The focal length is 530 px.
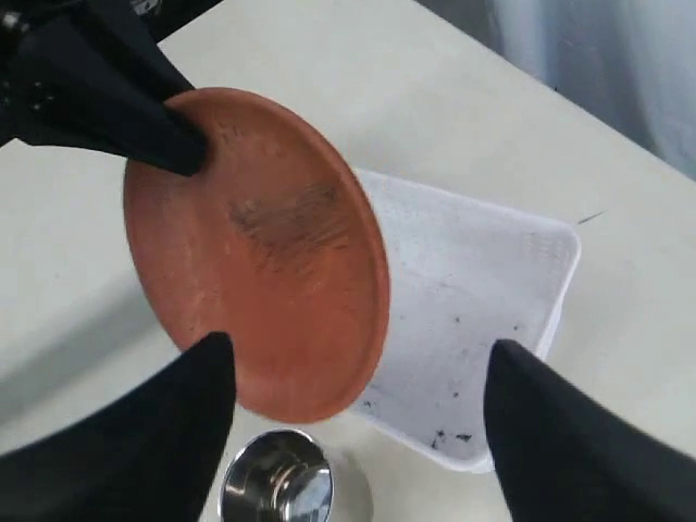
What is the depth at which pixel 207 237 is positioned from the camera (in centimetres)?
20.9

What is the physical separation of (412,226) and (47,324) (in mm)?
360

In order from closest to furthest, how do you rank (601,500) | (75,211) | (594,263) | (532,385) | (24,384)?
(601,500)
(532,385)
(594,263)
(24,384)
(75,211)

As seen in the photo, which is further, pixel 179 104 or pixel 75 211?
pixel 75 211

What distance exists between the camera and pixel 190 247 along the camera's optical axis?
21.4cm

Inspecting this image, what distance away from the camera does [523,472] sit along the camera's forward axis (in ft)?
0.320

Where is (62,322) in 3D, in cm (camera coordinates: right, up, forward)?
(-26.8, -7.7, 50.9)

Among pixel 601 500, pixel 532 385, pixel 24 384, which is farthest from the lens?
pixel 24 384

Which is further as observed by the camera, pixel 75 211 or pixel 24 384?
pixel 75 211

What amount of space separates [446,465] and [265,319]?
19.7 cm

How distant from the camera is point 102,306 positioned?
502mm

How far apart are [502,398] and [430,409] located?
0.256m

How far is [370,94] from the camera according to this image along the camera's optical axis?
1.735 ft

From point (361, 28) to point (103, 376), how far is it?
1.414 feet

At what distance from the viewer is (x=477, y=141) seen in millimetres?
454

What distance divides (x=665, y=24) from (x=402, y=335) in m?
0.543

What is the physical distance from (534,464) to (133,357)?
42.8 cm

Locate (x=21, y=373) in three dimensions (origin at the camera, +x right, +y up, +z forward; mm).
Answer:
(-297, -121, 494)

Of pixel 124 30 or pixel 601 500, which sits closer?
pixel 601 500

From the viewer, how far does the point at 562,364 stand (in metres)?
0.342

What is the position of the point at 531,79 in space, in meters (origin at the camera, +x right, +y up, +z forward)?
(0.160, 0.140, 0.470)

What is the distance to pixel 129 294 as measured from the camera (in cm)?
49.8

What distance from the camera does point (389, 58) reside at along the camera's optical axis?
1.793ft
